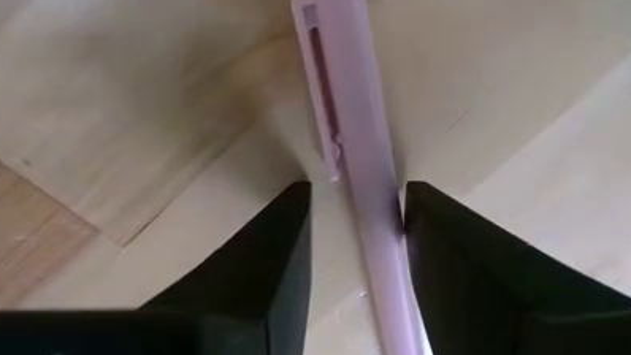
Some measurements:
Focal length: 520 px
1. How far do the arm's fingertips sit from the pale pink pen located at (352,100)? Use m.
0.022 m
